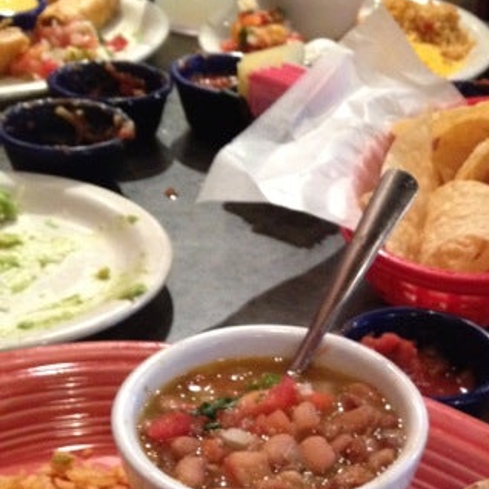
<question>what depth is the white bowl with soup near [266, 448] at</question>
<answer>19.8in</answer>
